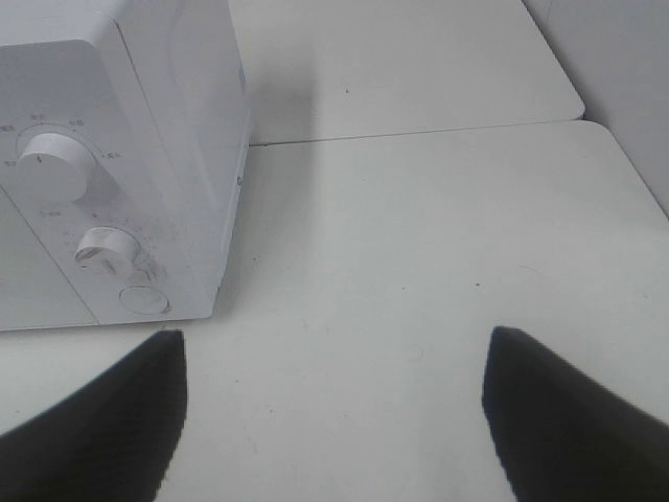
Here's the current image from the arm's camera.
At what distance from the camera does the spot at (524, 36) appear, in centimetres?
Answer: Approximately 71.5 centimetres
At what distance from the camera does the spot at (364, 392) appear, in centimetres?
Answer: Approximately 37.8 centimetres
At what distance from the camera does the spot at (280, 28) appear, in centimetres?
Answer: Approximately 79.3 centimetres
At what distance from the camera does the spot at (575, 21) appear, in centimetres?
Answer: Approximately 62.7 centimetres
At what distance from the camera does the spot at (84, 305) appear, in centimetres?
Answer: Approximately 40.3 centimetres
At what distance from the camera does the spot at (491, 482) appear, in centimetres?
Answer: Approximately 32.9 centimetres
